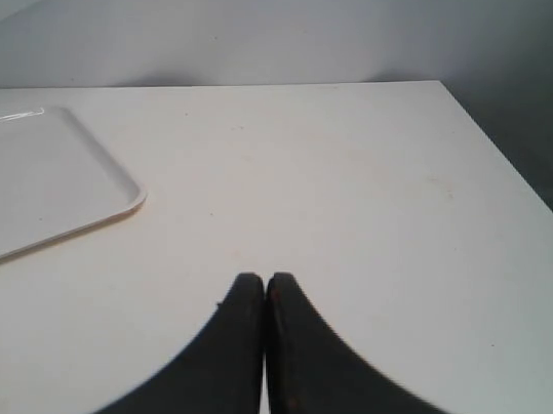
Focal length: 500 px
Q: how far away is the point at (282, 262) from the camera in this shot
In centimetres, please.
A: 39.3 centimeters.
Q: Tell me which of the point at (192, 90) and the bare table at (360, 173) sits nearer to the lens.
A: The bare table at (360, 173).
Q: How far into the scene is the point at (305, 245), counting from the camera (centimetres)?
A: 41.1 centimeters.
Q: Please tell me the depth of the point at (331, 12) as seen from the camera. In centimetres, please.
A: 65.2 centimeters.
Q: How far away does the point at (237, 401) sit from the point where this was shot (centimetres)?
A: 6.4 centimeters.
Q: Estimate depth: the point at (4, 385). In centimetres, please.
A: 29.8 centimeters.
